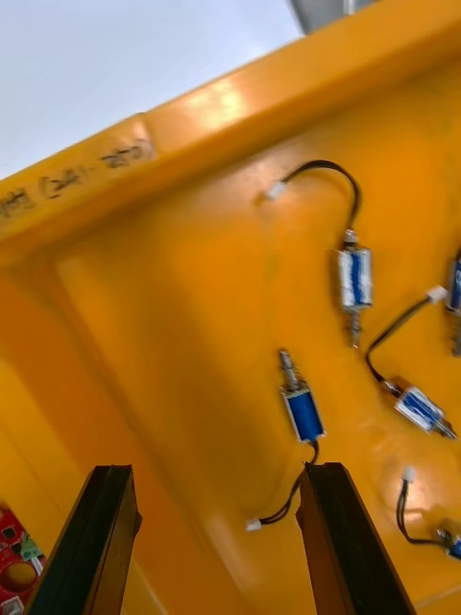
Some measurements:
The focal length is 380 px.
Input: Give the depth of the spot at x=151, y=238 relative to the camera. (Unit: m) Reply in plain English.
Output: Relative to the camera, the spot at x=151, y=238 sits at a depth of 0.188 meters.
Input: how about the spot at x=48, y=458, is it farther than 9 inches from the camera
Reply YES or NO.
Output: NO.
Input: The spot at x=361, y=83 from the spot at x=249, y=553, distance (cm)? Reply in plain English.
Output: The vector from the spot at x=361, y=83 to the spot at x=249, y=553 has a length of 25.5 centimeters.
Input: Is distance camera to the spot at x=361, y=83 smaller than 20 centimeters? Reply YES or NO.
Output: YES.
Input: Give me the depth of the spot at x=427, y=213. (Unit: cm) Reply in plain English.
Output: The camera is separated from the spot at x=427, y=213 by 19.4 centimeters.
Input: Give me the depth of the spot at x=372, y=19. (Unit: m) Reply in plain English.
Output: From where the picture was taken, the spot at x=372, y=19 is about 0.114 meters away.
